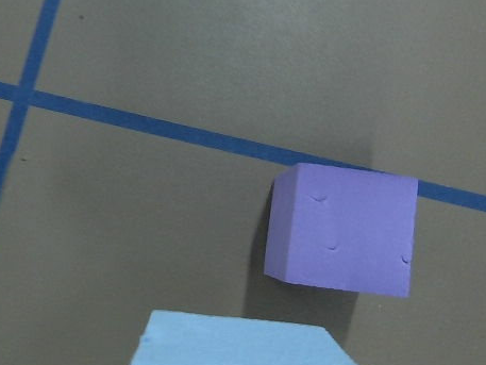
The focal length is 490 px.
**Question:** Ignore everything else; how wide is the purple block in meters?
**Answer:** 0.072 m

